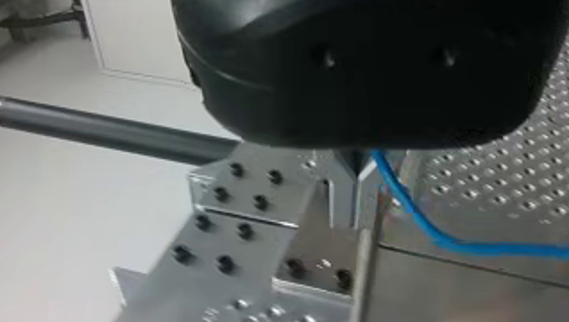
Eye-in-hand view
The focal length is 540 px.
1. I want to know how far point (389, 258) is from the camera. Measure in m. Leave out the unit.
0.335
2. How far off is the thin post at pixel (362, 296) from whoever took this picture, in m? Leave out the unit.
0.251
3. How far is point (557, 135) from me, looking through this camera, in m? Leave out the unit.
0.442
